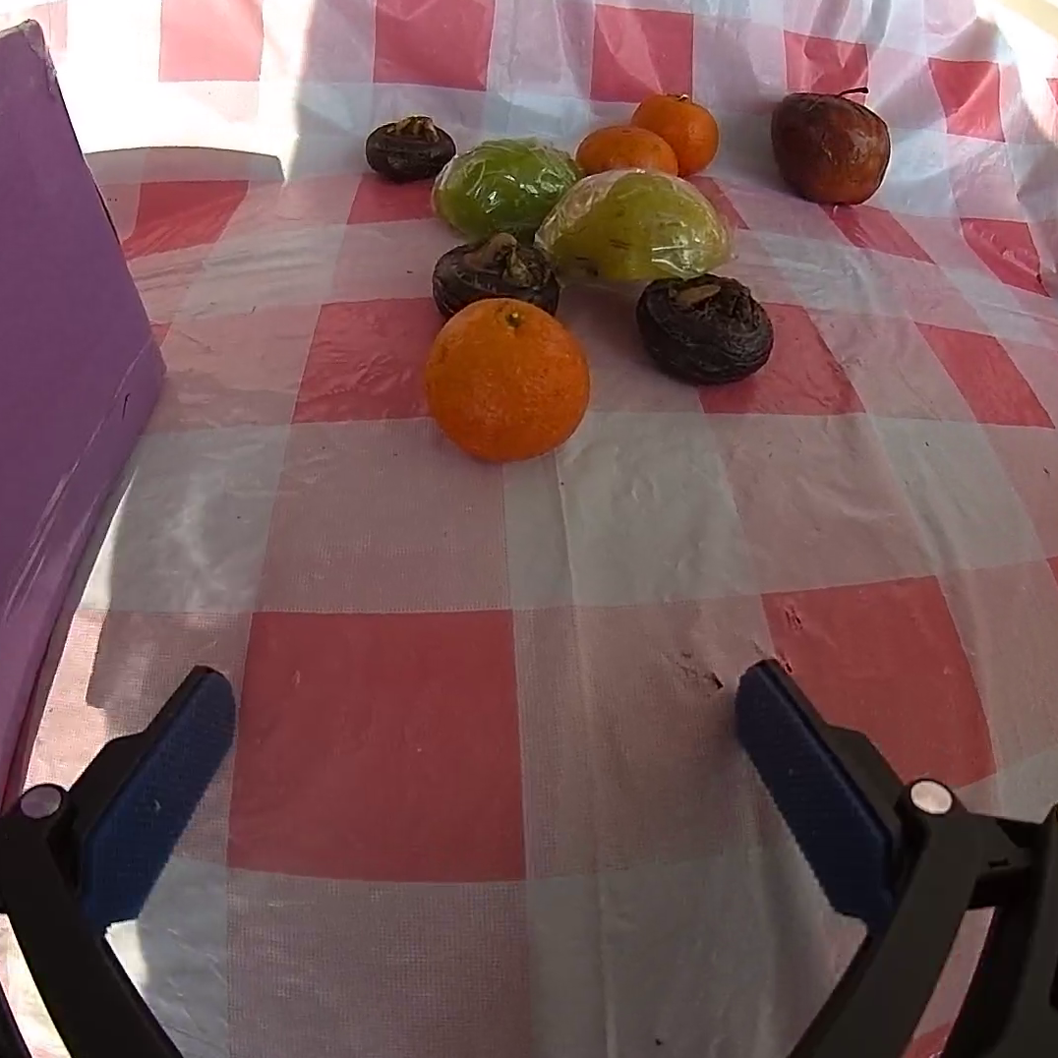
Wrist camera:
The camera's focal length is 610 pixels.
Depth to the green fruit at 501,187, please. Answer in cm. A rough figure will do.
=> 19 cm or so.
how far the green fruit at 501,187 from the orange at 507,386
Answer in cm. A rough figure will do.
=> Around 11 cm.
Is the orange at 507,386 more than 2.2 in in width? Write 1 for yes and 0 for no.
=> 0
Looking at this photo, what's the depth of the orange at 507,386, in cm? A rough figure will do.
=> The camera is 13 cm from the orange at 507,386.
